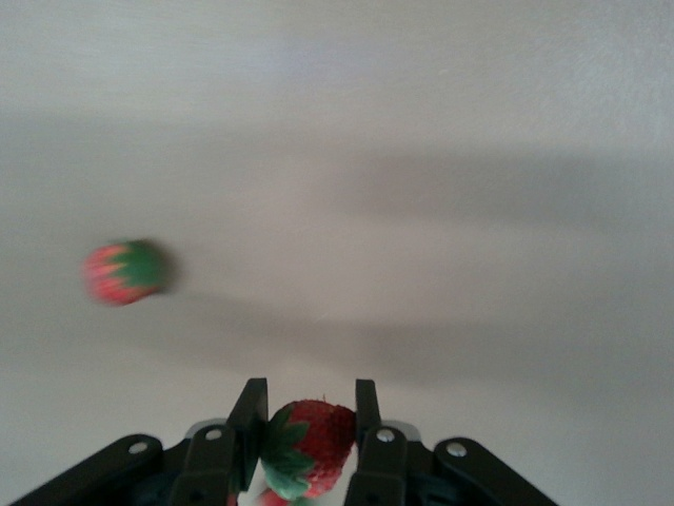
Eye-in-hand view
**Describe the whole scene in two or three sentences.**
Two black gripper fingers reach in from the bottom of the view and have a red strawberry with green leaves between them, with a bit more red visible just below it. Another strawberry, slightly blurry, lies to the left on a plain, light grey surface. Soft, faint shadows stretch across the otherwise empty background.

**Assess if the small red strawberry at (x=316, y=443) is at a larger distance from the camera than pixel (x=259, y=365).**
no

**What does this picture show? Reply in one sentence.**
A black two-fingered gripper holds a strawberry above a plain, pale surface, with another strawberry off to the left.

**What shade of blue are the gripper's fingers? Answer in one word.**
Black

